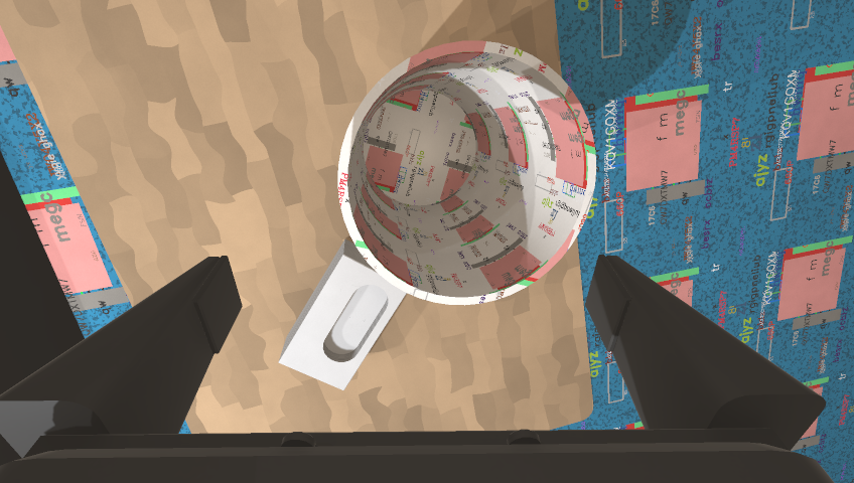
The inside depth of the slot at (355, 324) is 0.4 inches.
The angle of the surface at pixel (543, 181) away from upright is 3°.
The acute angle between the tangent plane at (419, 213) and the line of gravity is 3°.
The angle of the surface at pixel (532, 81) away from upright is 2°.
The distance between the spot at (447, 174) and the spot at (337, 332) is 5.6 inches.
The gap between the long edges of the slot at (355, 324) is 1.0 inches.
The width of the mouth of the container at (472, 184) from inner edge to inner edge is 3.8 inches.
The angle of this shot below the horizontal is 71°.
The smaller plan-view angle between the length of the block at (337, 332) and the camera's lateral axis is 58°.
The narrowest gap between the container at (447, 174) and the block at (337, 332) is 1.6 inches.
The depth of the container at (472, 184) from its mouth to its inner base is 6.0 inches.
